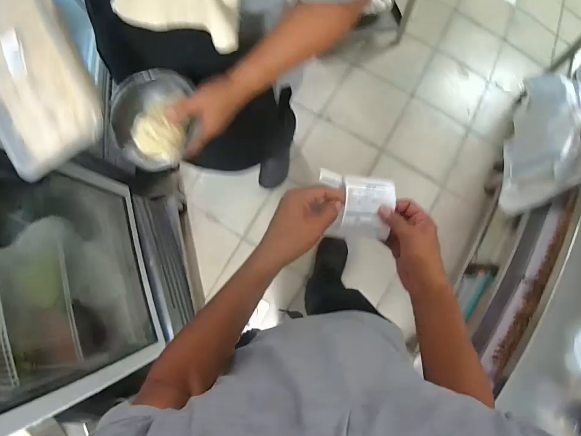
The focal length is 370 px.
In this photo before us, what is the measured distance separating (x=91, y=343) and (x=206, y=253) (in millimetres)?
669

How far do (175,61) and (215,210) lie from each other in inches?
40.98

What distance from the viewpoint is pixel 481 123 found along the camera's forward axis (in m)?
1.485

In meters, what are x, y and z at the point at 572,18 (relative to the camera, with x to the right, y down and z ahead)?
(1.700, -1.150, 1.502)

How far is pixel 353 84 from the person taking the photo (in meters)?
1.535

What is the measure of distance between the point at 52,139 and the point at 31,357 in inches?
24.35

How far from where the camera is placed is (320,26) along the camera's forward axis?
47.3 centimetres

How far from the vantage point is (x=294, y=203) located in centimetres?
46.6

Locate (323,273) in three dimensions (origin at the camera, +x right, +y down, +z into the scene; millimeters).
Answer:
(112, 191, 1272)

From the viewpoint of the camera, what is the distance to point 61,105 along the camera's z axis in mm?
384

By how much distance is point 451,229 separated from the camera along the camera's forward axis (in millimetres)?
1476

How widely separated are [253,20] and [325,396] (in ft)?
1.668

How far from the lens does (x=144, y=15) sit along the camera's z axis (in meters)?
0.399

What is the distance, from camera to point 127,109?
0.513m

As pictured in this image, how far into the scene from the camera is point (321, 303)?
117.0cm

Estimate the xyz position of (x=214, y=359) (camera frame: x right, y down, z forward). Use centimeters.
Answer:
(-9.8, 18.4, 45.2)
